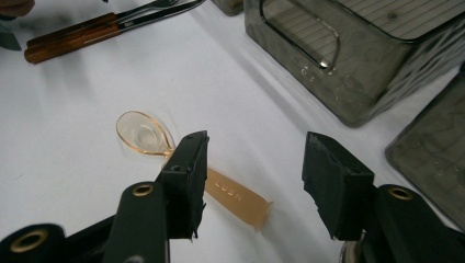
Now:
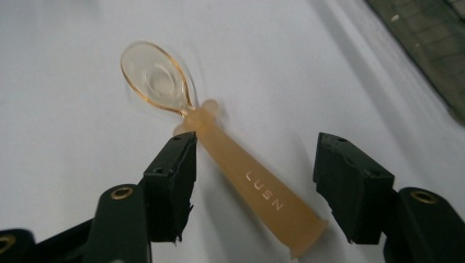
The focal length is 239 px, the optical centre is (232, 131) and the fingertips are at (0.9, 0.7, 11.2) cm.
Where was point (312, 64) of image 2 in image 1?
[249, 105]
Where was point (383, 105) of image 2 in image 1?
[299, 124]
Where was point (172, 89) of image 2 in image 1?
[155, 140]
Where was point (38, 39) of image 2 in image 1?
[45, 123]
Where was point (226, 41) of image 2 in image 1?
[188, 100]
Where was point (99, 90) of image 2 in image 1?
[100, 151]
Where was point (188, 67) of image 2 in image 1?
[164, 123]
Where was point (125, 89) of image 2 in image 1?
[119, 147]
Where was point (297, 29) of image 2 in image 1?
[236, 84]
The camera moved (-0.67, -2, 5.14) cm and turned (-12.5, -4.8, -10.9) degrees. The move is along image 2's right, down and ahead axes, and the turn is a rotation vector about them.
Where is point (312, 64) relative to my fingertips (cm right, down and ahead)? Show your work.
Match in image 1: (249, 105)
Lens distortion: small
Corrected for the turn = (249, 105) rotated by (12.5, 4.8, 10.9) degrees = (281, 56)
Parallax in x = 281 - 312 = -31 px
Pixels from centre = 281 - 232 = 49 px
Depth = (focal length * move right - pixels from centre * move ahead) / parallax = (239 * (-0.67) - 49 * 5.14) / (-31) = (-160.13 - 251.86) / (-31) = -411.99 / (-31) = 13.3 cm
Right of the camera = (x - centre x) * depth / focal length = (312 - 232) * 13.3 / 239 = 4.5 cm
Down from the camera = (y - centre y) * depth / focal length = (64 - 131) * 13.3 / 239 = -3.7 cm
Offset = (right, down, depth) - fingertips = (4.5, -3.7, 13.3) - (0.9, 0.7, 11.2) = (3.6, -4.4, 2.1) cm
Would closing now pinch that exact spot? no
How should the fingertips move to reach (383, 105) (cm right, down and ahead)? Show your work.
Match in image 1: (299, 124)
Lens distortion: small
Corrected for the turn = (299, 124) rotated by (12.5, 4.8, 10.9) degrees = (328, 86)
Parallax in x = 328 - 383 = -55 px
Pixels from centre = 328 - 232 = 96 px
Depth = (focal length * move right - pixels from centre * move ahead) / parallax = (239 * (-0.67) - 96 * 5.14) / (-55) = (-160.13 - 493.44) / (-55) = -653.57 / (-55) = 11.9 cm
Right of the camera = (x - centre x) * depth / focal length = (383 - 232) * 11.9 / 239 = 7.5 cm
Down from the camera = (y - centre y) * depth / focal length = (105 - 131) * 11.9 / 239 = -1.3 cm
Offset = (right, down, depth) - fingertips = (7.5, -1.3, 11.9) - (0.9, 0.7, 11.2) = (6.6, -2.0, 0.7) cm
Would closing now pinch that exact spot? no
